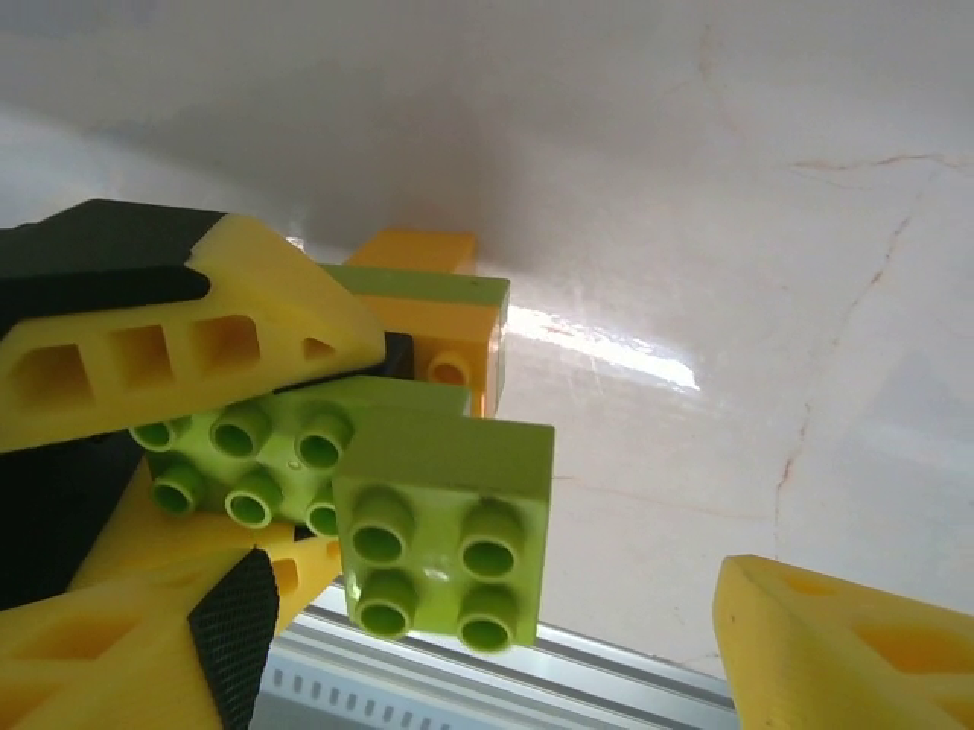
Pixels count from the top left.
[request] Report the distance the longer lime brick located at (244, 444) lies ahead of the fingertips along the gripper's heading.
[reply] 19 mm
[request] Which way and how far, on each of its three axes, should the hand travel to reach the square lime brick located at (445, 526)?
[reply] left 7 mm, then up 11 mm, then back 1 mm
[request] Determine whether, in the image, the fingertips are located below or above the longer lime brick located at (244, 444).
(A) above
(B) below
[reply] (B)
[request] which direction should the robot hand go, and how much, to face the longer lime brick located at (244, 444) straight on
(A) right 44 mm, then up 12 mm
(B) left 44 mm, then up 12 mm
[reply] (B)
